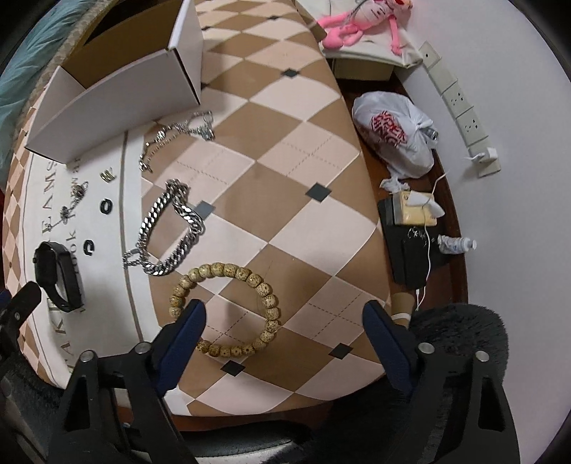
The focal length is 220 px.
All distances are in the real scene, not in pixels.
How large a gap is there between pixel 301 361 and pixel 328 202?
0.119 meters

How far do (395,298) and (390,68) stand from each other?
720mm

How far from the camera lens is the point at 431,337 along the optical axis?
0.564 ft

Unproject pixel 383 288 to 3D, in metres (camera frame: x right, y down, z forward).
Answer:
(0.075, 0.034, 0.152)

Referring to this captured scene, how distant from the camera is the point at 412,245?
22.81 inches

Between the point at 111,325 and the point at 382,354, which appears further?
the point at 111,325

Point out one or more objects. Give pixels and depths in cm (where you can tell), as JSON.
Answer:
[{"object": "pink plush toy", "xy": [360, 21]}, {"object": "small earring", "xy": [106, 175], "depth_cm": 14.4}, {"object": "plastic bag", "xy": [396, 135], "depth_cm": 44.5}, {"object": "power strip", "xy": [460, 106]}, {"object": "wooden bead bracelet", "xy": [228, 306]}]

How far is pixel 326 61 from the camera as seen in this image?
0.162 m

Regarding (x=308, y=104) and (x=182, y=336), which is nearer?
(x=182, y=336)

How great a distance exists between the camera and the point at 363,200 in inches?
6.05

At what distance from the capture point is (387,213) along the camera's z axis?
23.25 inches

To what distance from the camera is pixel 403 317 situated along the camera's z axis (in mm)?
220

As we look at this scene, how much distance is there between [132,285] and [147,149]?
113 millimetres

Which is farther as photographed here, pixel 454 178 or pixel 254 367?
pixel 454 178

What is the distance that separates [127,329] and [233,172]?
158mm

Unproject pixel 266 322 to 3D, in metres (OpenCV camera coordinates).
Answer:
(-0.012, 0.055, 0.144)

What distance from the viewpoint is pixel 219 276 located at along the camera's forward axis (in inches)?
5.73

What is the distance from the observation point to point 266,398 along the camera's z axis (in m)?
0.144
